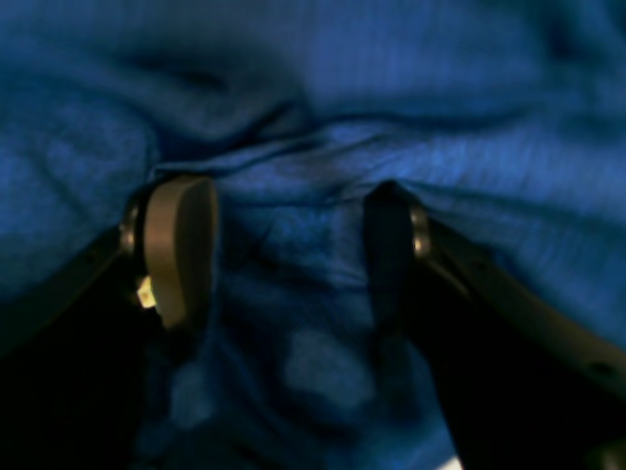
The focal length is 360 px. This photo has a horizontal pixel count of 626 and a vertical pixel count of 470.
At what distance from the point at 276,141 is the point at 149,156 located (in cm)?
3.5

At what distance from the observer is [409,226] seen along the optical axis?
8.6cm

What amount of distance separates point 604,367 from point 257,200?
77 mm

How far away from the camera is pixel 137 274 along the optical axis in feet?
0.27

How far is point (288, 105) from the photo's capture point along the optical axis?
9.8 centimetres

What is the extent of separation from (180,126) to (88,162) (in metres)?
0.03

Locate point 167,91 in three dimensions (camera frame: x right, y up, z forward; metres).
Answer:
(-0.040, 0.039, 0.095)

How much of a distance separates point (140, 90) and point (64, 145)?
0.084 ft

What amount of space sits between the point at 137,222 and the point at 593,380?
8.7cm

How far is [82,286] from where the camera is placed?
0.07 metres

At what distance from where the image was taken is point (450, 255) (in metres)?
0.08

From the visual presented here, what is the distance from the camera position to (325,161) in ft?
0.32

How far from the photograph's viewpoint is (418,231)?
3.33 inches

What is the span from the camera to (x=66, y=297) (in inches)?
2.53

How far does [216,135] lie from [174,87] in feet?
0.06

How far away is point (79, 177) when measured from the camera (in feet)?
0.30

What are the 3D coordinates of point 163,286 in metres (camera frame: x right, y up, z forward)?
(-0.035, -0.012, 0.081)

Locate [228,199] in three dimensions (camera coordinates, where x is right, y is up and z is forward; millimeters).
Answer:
(-23, 10, 97)
